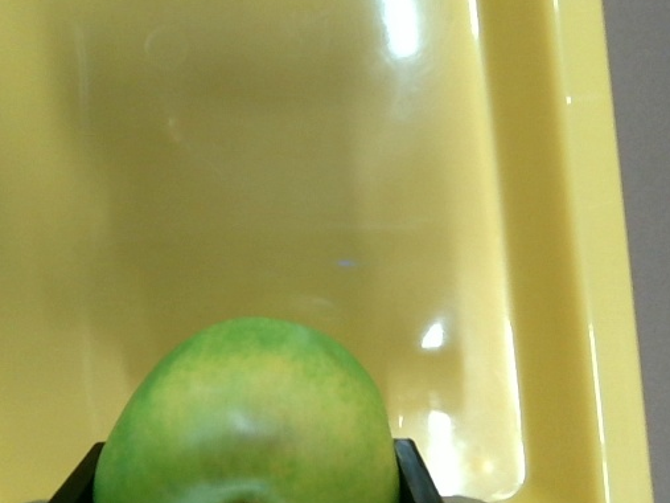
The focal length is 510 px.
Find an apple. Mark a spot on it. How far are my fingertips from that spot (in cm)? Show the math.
Where the fingertips would meet: at (255, 454), depth ≈ 16.4 cm
Apple: at (249, 465), depth ≈ 10.8 cm
Ahead = object depth - fingertip depth = 10.8 - 16.4 = -5.6 cm
Right of the fingertips ≈ 0.2 cm
Down from the fingertips ≈ -1.8 cm
Total distance = √(ahead² + right² + down²) = √((-5.6)² + 0.2² + (-1.8)²) = 5.9 cm
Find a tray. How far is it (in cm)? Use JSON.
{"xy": [128, 150], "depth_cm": 18.6}
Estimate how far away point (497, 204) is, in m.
0.169
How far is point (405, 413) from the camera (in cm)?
17.2
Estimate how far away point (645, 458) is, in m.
0.138
